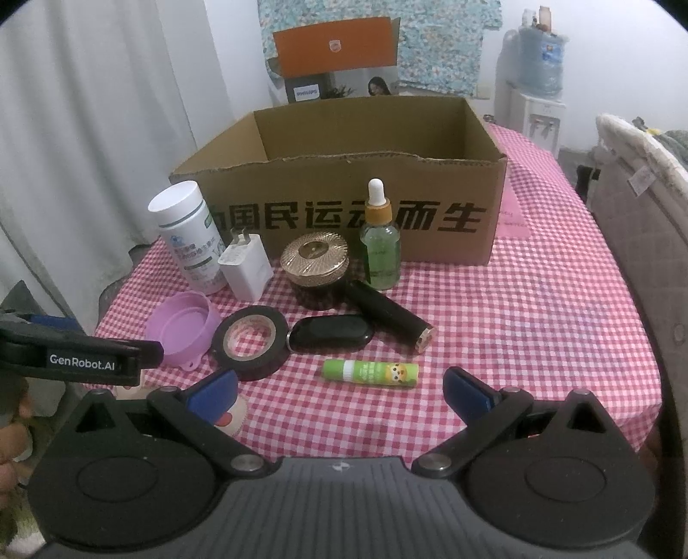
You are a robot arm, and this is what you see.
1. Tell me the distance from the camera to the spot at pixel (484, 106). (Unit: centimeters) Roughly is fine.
149 cm.
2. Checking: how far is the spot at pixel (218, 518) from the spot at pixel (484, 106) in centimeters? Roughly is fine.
201 cm.
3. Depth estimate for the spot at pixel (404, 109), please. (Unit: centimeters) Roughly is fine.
37 cm.
